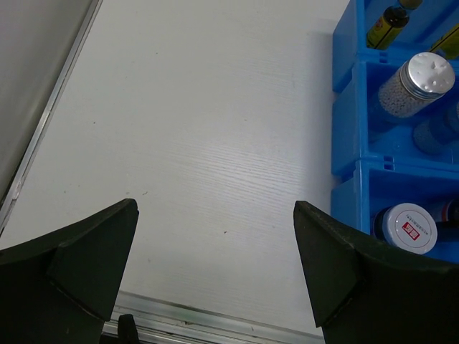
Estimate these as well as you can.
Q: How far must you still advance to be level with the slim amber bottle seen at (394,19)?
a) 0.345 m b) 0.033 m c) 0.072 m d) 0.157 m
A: a
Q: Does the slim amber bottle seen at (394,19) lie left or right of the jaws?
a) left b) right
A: b
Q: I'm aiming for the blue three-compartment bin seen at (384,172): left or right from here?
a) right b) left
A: a
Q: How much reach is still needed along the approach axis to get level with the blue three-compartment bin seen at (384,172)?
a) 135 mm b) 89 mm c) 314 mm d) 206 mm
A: a
